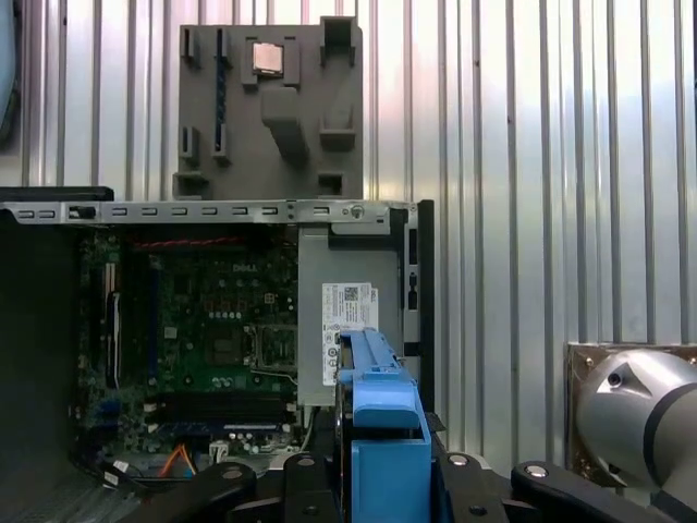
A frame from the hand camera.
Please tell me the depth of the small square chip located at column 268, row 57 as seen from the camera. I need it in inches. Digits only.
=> 18.9
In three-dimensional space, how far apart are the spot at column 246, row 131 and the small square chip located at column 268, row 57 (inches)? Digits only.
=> 3.4
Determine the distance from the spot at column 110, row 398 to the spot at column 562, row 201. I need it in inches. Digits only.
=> 21.7
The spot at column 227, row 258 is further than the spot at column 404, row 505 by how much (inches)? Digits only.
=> 13.9
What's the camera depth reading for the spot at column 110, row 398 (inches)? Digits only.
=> 18.3
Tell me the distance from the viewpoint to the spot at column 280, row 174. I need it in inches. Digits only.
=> 19.1
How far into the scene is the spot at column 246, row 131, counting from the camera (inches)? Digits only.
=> 19.1
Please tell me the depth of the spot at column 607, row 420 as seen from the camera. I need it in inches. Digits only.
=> 17.4
